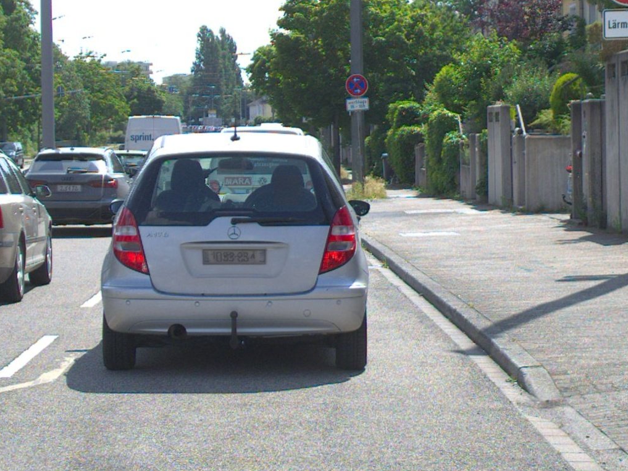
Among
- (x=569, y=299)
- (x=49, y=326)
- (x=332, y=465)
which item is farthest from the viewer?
(x=569, y=299)

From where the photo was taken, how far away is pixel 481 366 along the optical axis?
14320 millimetres

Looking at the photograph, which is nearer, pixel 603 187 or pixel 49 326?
pixel 49 326

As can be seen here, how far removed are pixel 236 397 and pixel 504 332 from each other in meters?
3.71

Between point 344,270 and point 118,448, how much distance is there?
305 cm

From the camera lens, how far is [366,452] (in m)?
10.5

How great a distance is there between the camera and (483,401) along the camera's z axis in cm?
1276

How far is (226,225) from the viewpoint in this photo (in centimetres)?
1311

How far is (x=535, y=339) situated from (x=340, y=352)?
82.9 inches

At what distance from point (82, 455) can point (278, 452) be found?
957 millimetres

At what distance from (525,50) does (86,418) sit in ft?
161

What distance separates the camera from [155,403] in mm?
12299

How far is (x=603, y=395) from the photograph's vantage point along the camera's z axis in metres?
12.7

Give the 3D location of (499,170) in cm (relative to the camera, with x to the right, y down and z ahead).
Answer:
(426, -147, 4840)

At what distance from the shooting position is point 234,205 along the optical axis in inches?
554

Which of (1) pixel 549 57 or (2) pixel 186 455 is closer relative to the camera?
(2) pixel 186 455

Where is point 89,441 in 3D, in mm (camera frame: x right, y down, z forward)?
(-1136, 1037, 10758)

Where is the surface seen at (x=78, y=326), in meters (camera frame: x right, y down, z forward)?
(-1.91, 0.73, 17.16)

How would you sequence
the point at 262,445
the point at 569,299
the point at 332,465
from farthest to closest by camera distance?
the point at 569,299 > the point at 262,445 > the point at 332,465

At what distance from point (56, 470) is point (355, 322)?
3.68 meters

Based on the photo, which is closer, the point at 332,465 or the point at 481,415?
the point at 332,465

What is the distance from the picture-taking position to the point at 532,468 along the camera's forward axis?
1000 cm

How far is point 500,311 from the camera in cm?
1742
